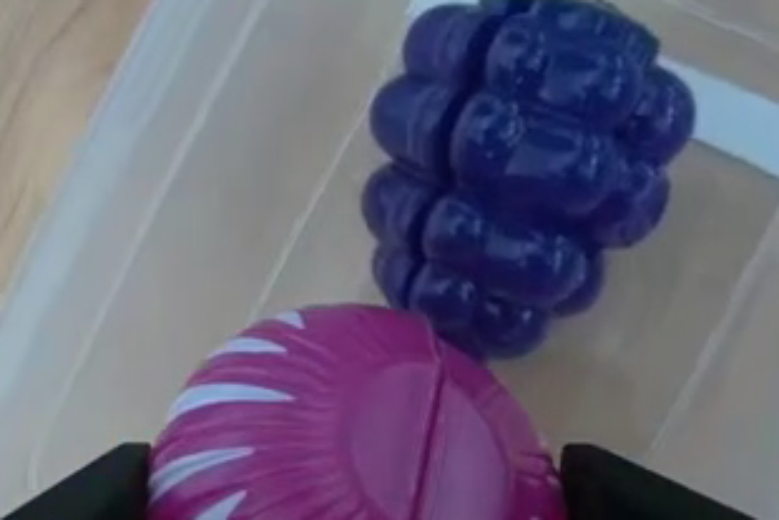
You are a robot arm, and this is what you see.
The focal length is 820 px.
(1) To push the purple knobbly fruit seen at (574,76) away from the pink ball, should I put my hand on the left or right side of the purple knobbly fruit seen at (574,76), as seen from the camera?
A. right
B. left
Solution: B. left
(2) If a robot that mixes up left and right were told to grab the one on the left in this view, which of the pink ball or the purple knobbly fruit seen at (574,76) would it grab?
A. the purple knobbly fruit
B. the pink ball
Solution: A. the purple knobbly fruit
(3) If objects in the photo were listed from top to bottom, which of the pink ball or the purple knobbly fruit seen at (574,76) would come later?
A. the purple knobbly fruit
B. the pink ball
Solution: B. the pink ball
(4) If a loop walks image rows from top to bottom, which of the purple knobbly fruit seen at (574,76) or the pink ball does it hit last?
A. the purple knobbly fruit
B. the pink ball
Solution: B. the pink ball
